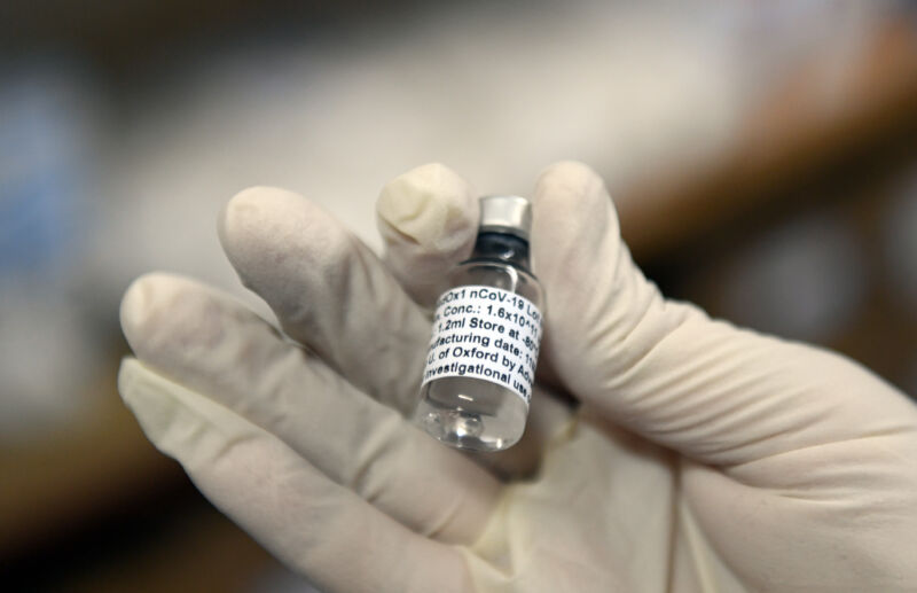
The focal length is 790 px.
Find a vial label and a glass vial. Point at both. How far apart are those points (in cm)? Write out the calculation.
Vial label: at (485, 337), depth ~ 10.7 cm
Glass vial: at (485, 336), depth ~ 10.8 cm
Difference in the image plane ~ 0.0 cm
Depth difference = 10.8 - 10.7 = 0.1 cm
Distance = sqrt(difference in the image plane**2 + depth difference**2) = sqrt(0.0**2 + 0.1**2) = 0.1 cm
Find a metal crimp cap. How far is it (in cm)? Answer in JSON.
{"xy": [506, 216], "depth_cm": 11.8}
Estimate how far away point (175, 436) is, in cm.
11.2
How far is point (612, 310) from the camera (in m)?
0.119
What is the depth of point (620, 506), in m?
0.130
